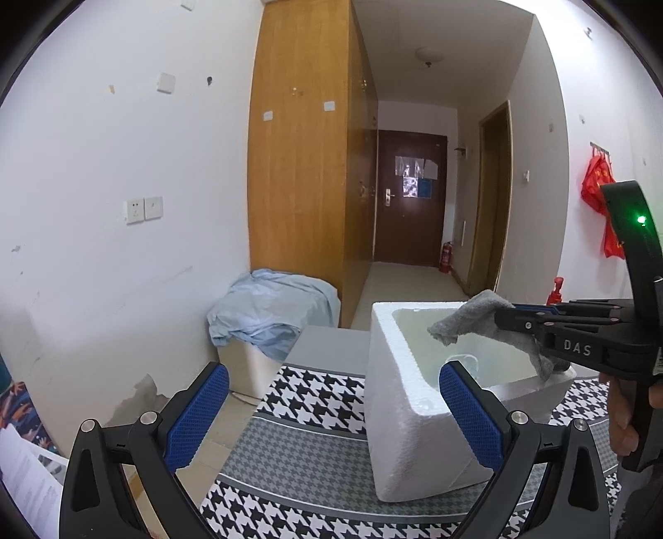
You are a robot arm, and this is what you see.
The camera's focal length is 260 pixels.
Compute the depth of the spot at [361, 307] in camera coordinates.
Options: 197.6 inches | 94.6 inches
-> 94.6 inches
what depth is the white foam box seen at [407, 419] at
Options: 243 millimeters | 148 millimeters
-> 148 millimeters
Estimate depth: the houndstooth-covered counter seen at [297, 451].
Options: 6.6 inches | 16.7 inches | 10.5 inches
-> 10.5 inches
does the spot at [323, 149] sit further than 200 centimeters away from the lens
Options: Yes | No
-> No
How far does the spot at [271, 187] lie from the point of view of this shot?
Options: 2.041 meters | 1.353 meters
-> 1.353 meters
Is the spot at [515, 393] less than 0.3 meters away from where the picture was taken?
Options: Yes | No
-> Yes
